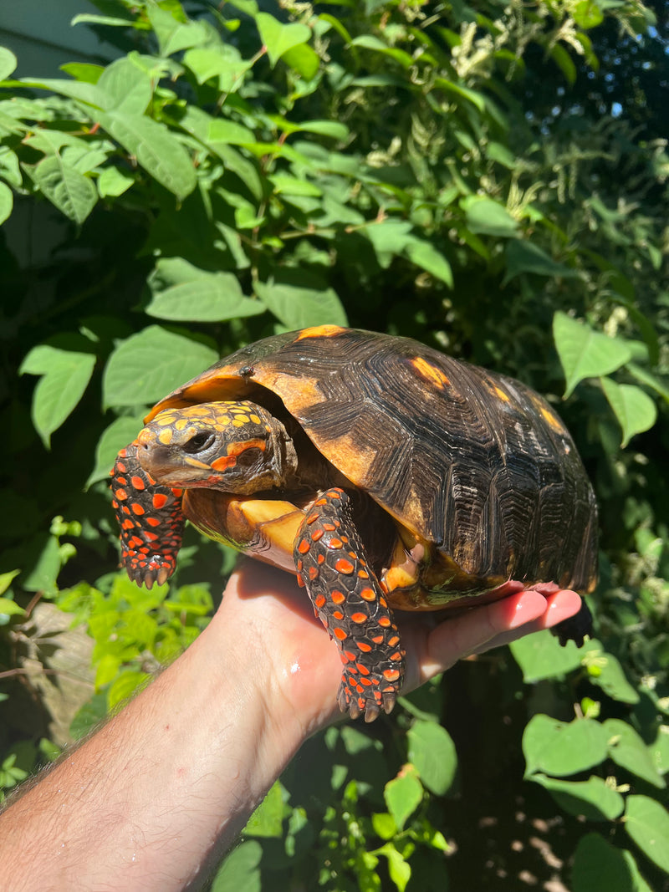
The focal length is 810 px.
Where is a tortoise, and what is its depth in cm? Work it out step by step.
Location: (365, 486)
Opposite edges: (122, 451), (593, 525)
Size in pixels = √((593 - 122)² + (525 - 451)²) = 477 px
Actual size ≈ 24.0 cm
Distance from the camera = focal length · actual size / size in pixels = 810 · 24.0 / 477 = 40.8 cm
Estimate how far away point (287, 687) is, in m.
0.415
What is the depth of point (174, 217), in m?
0.498
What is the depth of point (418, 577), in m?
0.390
